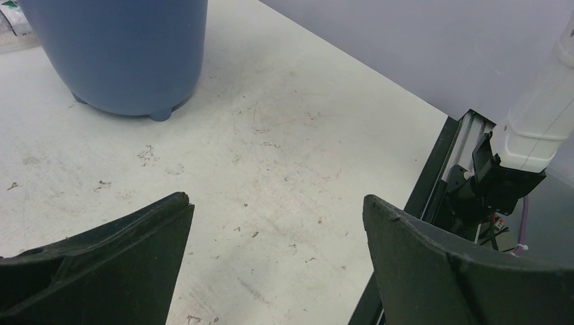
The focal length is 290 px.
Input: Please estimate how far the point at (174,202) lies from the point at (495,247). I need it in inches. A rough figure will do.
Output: 21
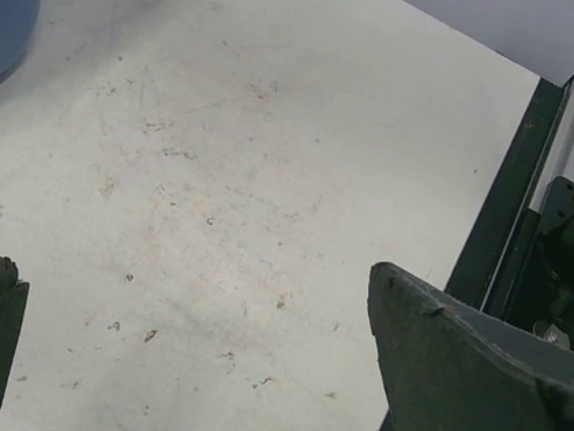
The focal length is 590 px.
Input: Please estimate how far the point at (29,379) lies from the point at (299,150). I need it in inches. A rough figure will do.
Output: 11
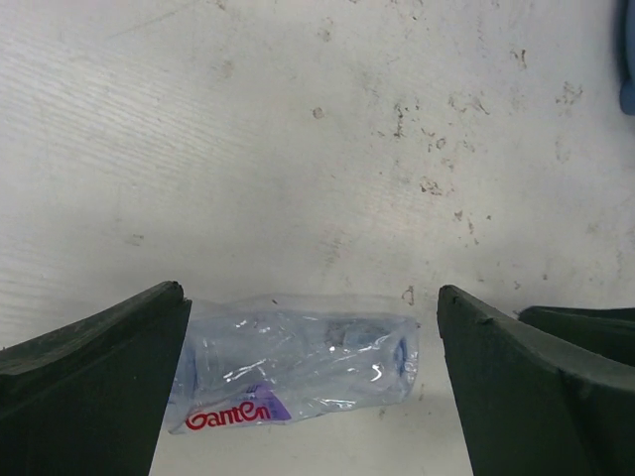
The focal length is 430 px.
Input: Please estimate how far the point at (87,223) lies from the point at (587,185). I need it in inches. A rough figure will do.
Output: 16
